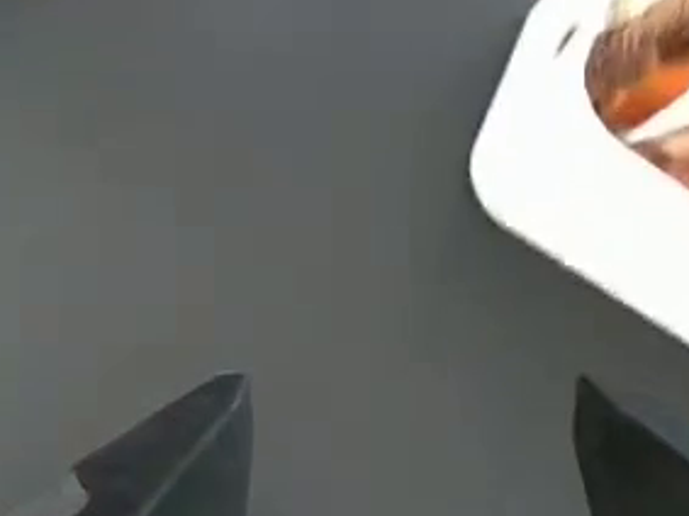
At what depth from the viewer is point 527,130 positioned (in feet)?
0.937

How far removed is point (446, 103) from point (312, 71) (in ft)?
0.198

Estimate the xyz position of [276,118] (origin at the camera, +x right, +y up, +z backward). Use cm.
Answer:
(-2.6, 5.3, -30.3)

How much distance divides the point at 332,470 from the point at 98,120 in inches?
5.78

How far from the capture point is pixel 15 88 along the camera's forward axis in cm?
26.6

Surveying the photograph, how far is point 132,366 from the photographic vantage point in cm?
25.7

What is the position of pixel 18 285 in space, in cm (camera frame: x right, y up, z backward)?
(-10.4, -0.9, -25.0)

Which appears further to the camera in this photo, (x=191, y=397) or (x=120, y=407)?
(x=120, y=407)

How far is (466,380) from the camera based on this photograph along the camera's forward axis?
305mm

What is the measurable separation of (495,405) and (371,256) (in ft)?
0.248

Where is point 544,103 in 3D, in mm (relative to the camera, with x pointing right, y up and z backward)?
(69, 54, -277)

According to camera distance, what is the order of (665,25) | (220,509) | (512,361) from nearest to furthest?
(220,509) → (665,25) → (512,361)

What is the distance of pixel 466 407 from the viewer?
0.988ft

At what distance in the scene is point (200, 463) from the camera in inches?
3.19

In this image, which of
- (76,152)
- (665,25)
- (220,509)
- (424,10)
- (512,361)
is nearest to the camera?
(220,509)

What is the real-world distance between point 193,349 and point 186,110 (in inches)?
3.45

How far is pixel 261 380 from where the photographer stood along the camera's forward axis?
0.273 metres

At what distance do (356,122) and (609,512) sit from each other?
9.42 inches

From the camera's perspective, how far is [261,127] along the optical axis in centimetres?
29.9

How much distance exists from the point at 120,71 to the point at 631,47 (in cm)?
17.4

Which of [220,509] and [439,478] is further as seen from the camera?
[439,478]

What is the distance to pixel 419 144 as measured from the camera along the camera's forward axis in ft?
1.065

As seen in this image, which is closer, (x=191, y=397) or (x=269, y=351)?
(x=191, y=397)
